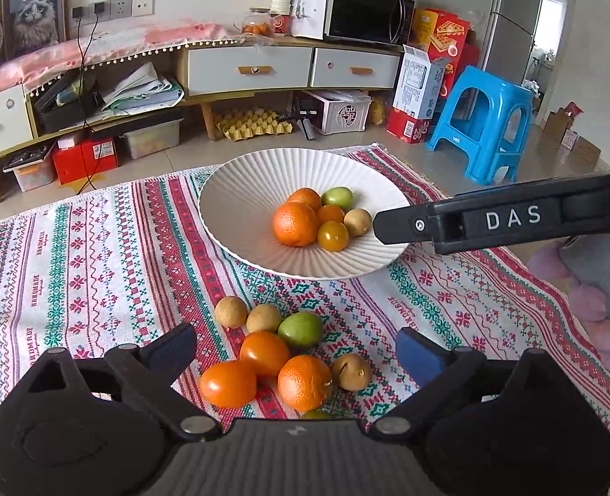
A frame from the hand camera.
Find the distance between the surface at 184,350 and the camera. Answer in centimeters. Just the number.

11.8

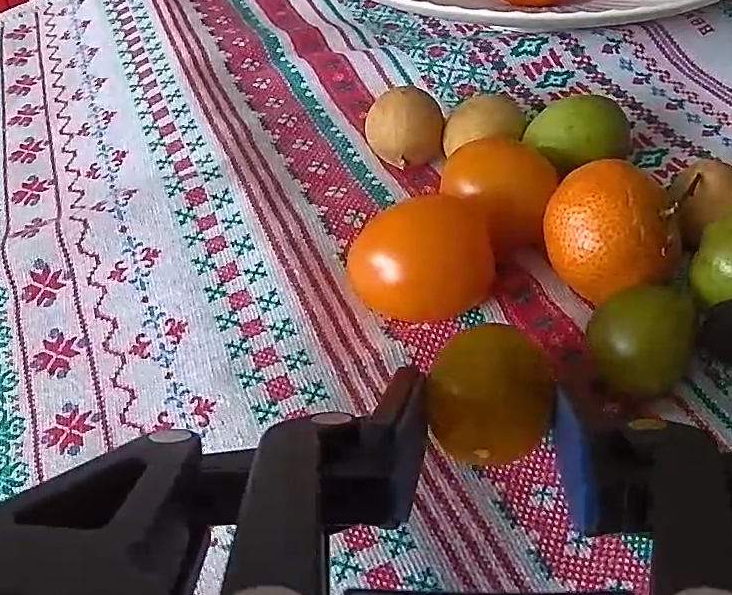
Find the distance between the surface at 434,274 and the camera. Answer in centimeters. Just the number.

18.4

